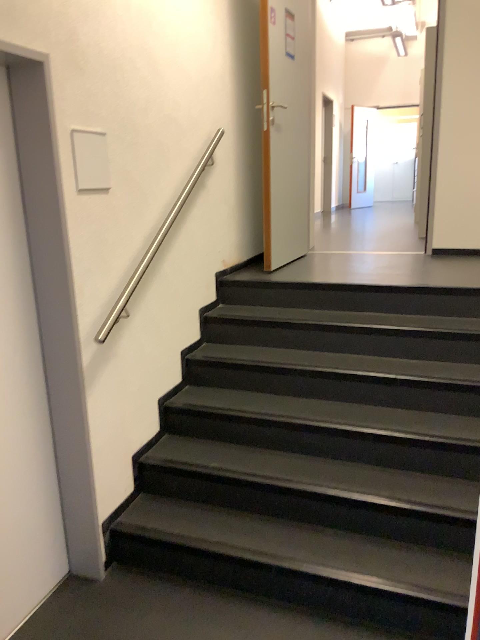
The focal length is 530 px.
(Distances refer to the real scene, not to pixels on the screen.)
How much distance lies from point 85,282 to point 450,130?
2923 millimetres

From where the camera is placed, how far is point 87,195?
2.05m

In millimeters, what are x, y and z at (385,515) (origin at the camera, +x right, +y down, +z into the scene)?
(588, 814, 2146)

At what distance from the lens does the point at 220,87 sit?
10.7ft

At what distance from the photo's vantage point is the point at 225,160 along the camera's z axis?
3410mm

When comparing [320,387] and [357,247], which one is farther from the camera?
[357,247]

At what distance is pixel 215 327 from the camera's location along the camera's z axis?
3127 millimetres

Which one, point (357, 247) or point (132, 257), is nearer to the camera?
point (132, 257)

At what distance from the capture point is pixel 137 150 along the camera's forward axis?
2369 mm

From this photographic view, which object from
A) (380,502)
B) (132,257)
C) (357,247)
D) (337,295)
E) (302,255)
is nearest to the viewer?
(380,502)

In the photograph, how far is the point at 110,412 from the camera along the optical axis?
7.56 ft

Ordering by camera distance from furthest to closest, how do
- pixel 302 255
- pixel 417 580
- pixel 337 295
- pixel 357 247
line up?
1. pixel 357 247
2. pixel 302 255
3. pixel 337 295
4. pixel 417 580

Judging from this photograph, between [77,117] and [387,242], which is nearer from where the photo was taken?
[77,117]

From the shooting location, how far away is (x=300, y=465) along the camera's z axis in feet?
7.85

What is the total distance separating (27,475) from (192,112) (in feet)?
6.51

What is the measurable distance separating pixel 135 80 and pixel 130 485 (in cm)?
181

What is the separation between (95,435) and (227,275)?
62.0 inches

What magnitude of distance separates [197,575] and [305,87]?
299 centimetres

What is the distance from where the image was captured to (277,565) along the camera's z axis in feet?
6.75

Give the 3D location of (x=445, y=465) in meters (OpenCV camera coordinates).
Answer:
(0.87, 0.64, 2.26)

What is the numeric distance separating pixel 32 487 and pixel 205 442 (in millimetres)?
847

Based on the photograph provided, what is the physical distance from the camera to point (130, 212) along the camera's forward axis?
2344 millimetres

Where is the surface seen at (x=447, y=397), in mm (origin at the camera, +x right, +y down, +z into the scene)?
(969, 393, 2475)
